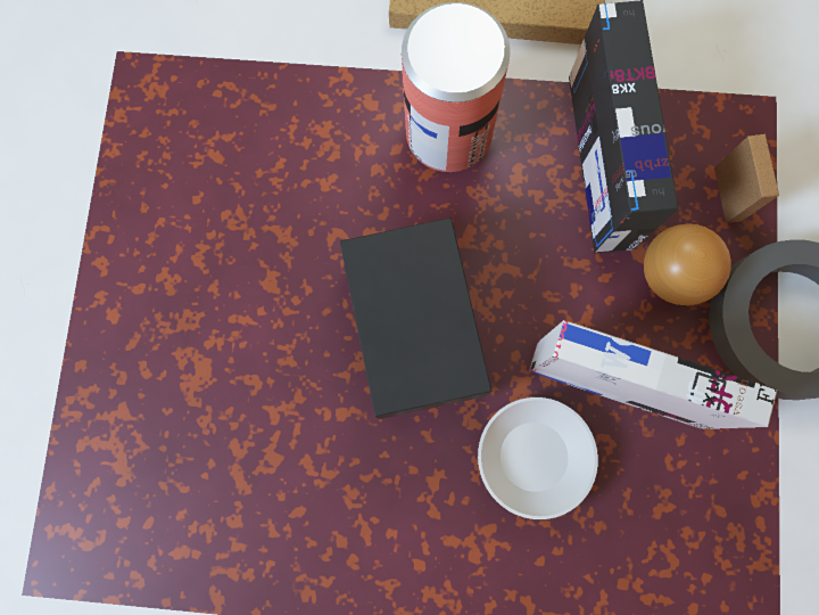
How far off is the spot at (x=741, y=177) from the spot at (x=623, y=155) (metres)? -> 0.114
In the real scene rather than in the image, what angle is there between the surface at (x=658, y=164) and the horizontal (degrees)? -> 0
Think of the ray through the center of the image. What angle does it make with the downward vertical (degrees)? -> 11
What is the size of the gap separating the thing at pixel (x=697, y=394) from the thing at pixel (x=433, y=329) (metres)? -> 0.035
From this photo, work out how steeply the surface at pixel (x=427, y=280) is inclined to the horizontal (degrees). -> 0
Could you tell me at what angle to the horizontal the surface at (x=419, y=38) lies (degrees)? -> 0
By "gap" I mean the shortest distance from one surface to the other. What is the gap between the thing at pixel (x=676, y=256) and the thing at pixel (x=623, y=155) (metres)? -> 0.005
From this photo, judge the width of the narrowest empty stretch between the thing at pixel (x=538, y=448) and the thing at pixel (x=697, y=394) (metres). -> 0.016
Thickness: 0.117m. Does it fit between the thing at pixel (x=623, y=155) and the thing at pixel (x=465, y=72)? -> no
